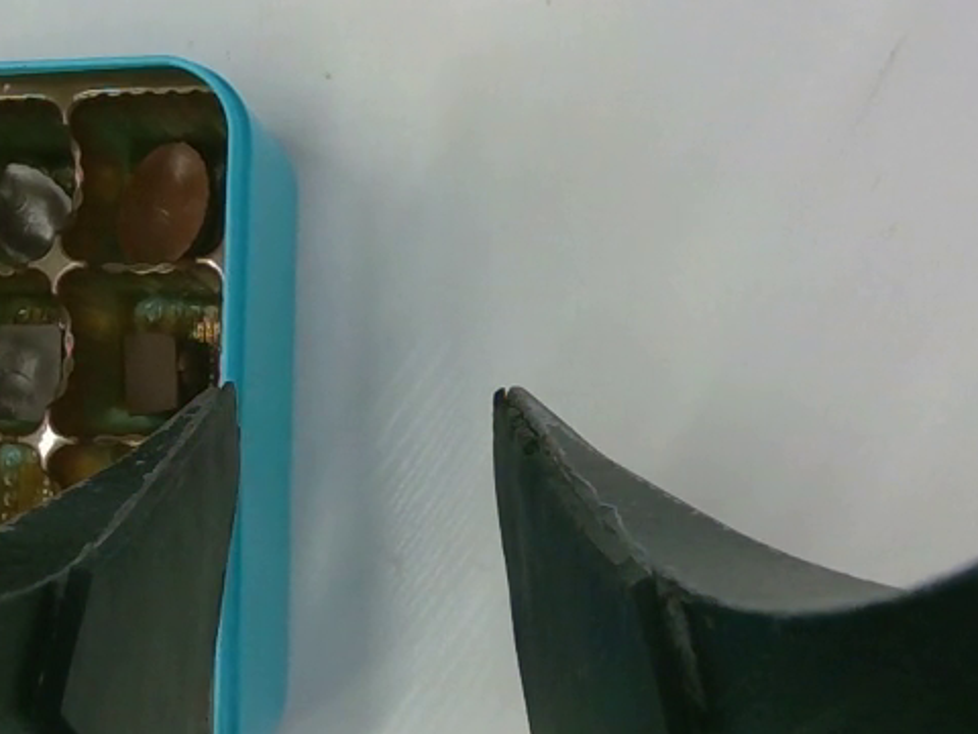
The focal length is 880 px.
Query: With fingertips that can travel 20 centimetres in a straight line, would the gripper manage to reach the chocolate at pixel column 164, row 200? True or false?
Result: true
Query: Looking at the image, are the gripper's fingertips to the left or to the right of the teal box at pixel column 253, row 690?
Result: right
Query: In the photo, compared with the teal box at pixel column 253, row 690, is the chocolate at pixel column 164, row 200 down or up?
Result: up
